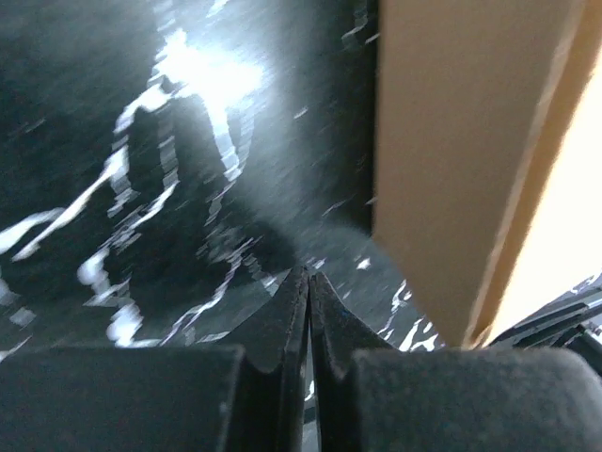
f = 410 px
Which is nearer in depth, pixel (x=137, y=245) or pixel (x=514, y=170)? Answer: pixel (x=514, y=170)
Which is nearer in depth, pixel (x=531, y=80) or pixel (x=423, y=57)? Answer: pixel (x=531, y=80)
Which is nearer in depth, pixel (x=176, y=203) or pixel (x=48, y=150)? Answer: pixel (x=48, y=150)
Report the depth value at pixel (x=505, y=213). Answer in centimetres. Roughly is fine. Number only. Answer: 9
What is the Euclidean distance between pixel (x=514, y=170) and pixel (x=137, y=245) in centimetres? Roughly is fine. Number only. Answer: 10
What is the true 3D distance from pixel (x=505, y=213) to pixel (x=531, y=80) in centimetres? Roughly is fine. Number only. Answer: 3
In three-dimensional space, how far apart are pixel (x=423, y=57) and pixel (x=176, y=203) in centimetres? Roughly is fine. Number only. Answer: 8
